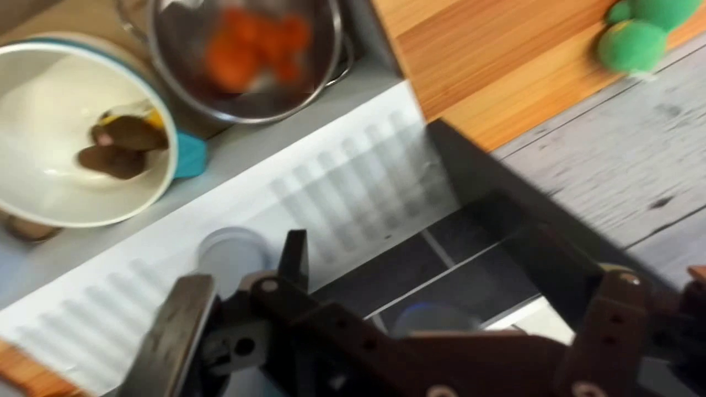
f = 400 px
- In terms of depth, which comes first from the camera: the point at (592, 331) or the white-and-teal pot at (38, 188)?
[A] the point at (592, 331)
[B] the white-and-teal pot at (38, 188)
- A
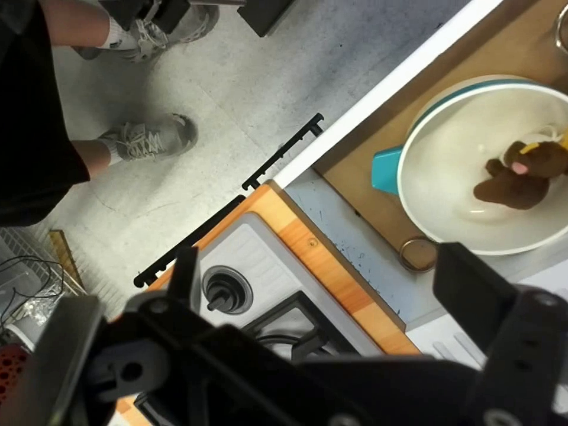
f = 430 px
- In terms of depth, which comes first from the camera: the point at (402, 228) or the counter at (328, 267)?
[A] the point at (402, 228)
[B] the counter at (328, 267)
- B
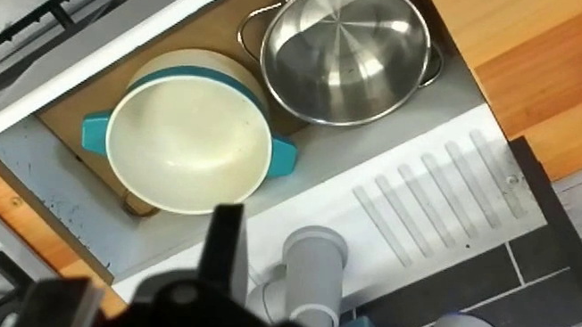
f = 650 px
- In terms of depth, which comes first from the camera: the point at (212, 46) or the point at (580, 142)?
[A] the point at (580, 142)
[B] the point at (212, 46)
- A
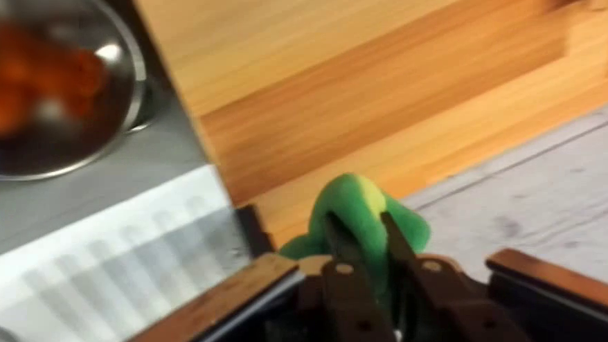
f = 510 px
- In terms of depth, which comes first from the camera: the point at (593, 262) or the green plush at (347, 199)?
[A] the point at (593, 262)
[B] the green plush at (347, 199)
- B
